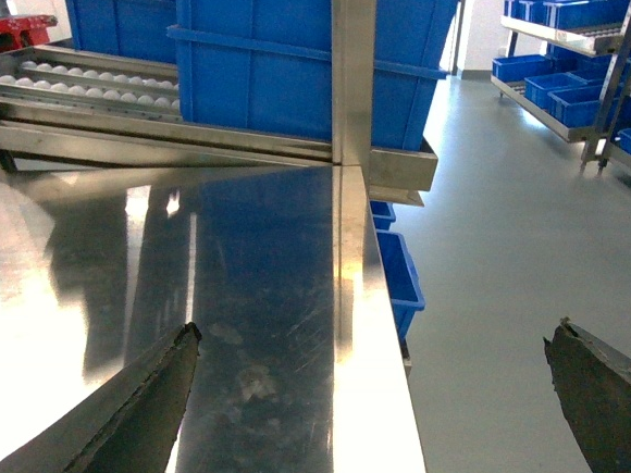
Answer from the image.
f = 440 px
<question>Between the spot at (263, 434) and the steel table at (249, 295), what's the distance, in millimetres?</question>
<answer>roughly 163 mm</answer>
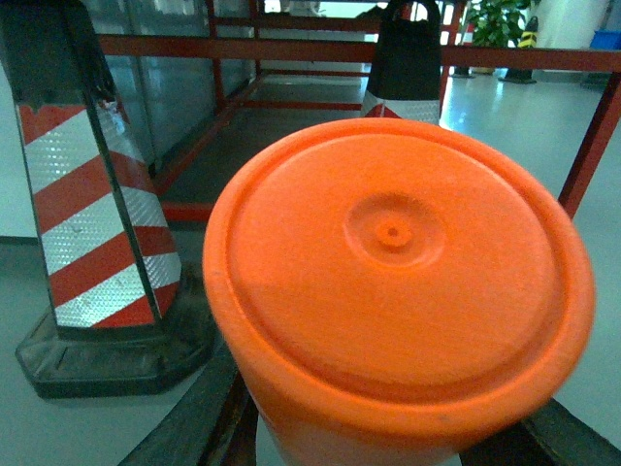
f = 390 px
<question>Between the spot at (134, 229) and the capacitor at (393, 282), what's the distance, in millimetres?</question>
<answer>roughly 691 mm</answer>
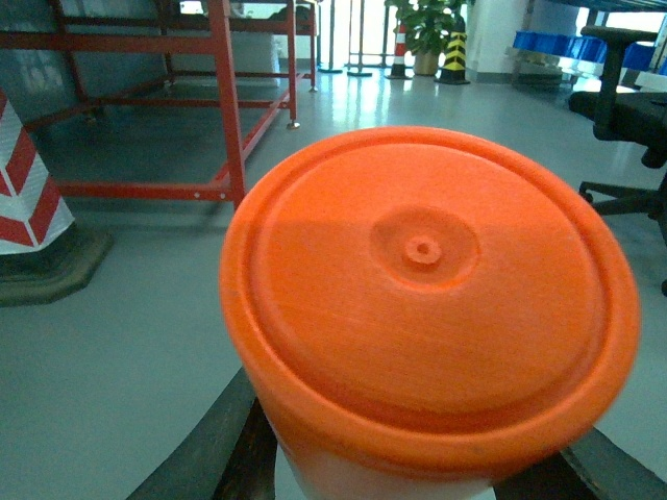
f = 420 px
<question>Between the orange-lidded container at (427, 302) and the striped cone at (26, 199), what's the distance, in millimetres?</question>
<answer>roughly 1247 mm</answer>
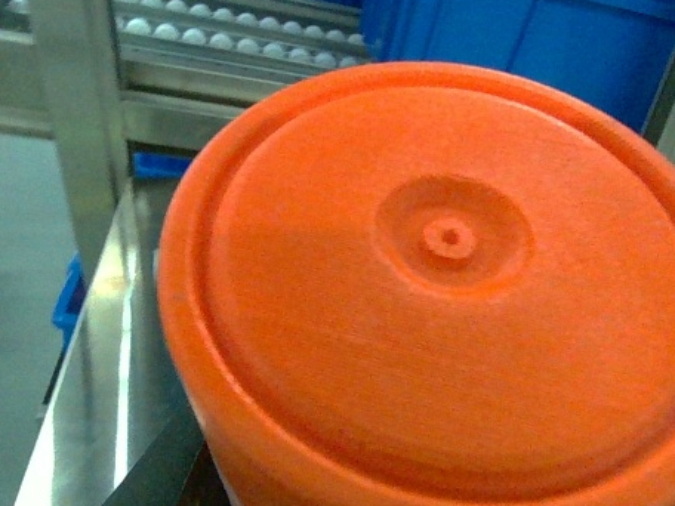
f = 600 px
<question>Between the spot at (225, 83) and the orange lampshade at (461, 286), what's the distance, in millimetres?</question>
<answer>roughly 590 mm</answer>
